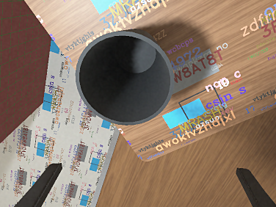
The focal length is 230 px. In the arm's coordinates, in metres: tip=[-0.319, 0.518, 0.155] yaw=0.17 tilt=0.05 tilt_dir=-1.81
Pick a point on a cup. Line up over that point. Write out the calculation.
Cup: pixel (125, 77)
Where the gripper would land: (151, 111)
Offset right in the picture: about -0.032 m
Offset up in the picture: about 0.004 m
Picture right, in the arm's axes = (cos(yaw), sin(yaw)) = (cos(0.17), sin(0.17)) = (0.986, 0.169)
Picture up, in the arm's axes = (-sin(yaw), cos(yaw)) = (-0.169, 0.986)
Move = offset right * picture right + offset up * picture up = -0.032 * (0.986, 0.169) + 0.004 * (-0.169, 0.986) = (-0.032, -0.001) m
New position = tip + move = (-0.319, 0.518) + (-0.032, -0.001) = (-0.351, 0.517) m
Length of the move = sqrt((-0.032)^2 + (-0.001)^2) = 0.032 m
Already lined up (within 0.02 m)? 0.032 >= 0.02, so no
